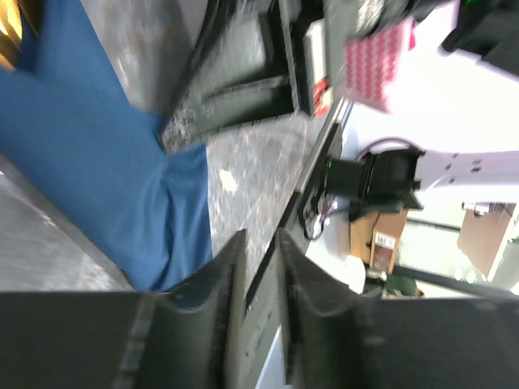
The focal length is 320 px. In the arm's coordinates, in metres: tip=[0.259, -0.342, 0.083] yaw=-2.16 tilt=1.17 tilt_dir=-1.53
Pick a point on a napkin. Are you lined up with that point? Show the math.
Napkin: at (81, 146)
Spot straight below the gripper: (153, 212)
Offset right in the image ~ -0.033 m
Offset up in the image ~ 0.043 m
Image right, in the arm's axes = (cos(yaw), sin(yaw)) = (cos(-2.16), sin(-2.16)) = (-0.556, -0.831)
Image up, in the arm's axes = (-sin(yaw), cos(yaw)) = (0.831, -0.556)
Move = offset right * image right + offset up * image up = -0.033 * (-0.556, -0.831) + 0.043 * (0.831, -0.556) = (0.054, 0.004) m
New position = tip + move = (0.259, -0.342) + (0.054, 0.004) = (0.313, -0.338) m
Length of the move = sqrt(0.054**2 + 0.004**2) = 0.054 m
Lined up (within 0.02 m)? 0.054 >= 0.02, so no
